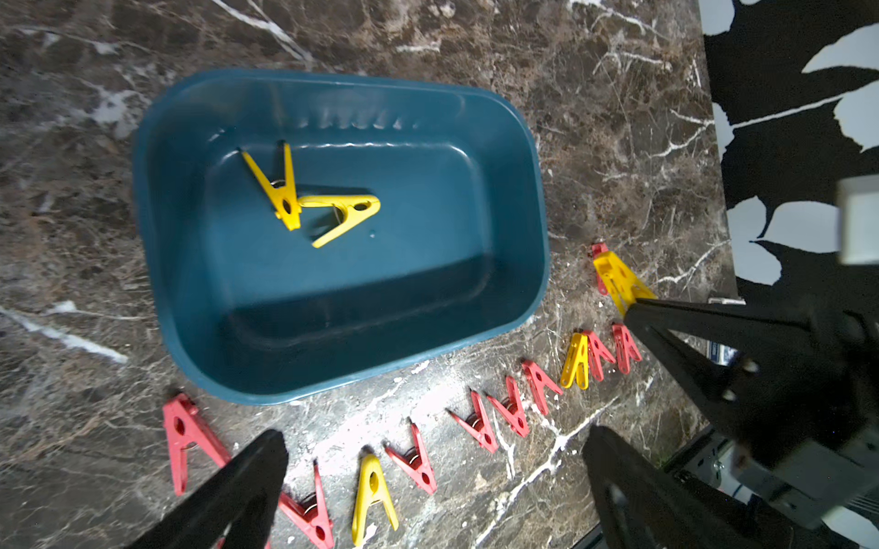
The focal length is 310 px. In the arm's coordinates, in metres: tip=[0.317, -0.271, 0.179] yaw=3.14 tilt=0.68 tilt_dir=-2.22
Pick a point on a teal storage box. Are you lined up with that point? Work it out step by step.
Teal storage box: pixel (539, 204)
Where the gripper would land if it went straight down: (359, 364)
Gap right in the image ≈ 0.137 m
Gap up in the image ≈ 0.103 m
Image right, in the arm's axes = (cos(yaw), sin(yaw)) = (cos(3.14), sin(3.14)) = (-1.000, 0.002)
Image up, in the arm's axes = (-sin(yaw), cos(yaw)) = (-0.002, -1.000)
Move = gap right * image right + gap up * image up = 0.137 * (-1.000, 0.002) + 0.103 * (-0.002, -1.000) = (-0.137, -0.103) m
Goal = tip + move = (0.317, -0.271) + (-0.137, -0.103) = (0.180, -0.374) m
Length of the move = sqrt((-0.137)^2 + (-0.103)^2) = 0.171 m
Lined up (within 0.02 m)? 0.171 >= 0.02, so no
